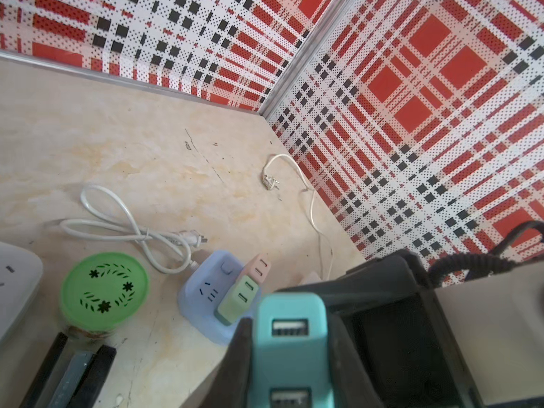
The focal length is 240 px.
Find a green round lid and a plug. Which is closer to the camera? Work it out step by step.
Green round lid: at (104, 292), depth ≈ 21.8 cm
Plug: at (290, 350), depth ≈ 7.6 cm
Comparison: 7.6 < 21.8
Answer: plug
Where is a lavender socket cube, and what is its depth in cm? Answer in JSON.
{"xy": [203, 292], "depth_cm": 29.8}
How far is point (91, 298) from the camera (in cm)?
21.0
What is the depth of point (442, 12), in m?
0.587
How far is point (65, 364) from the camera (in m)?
0.206
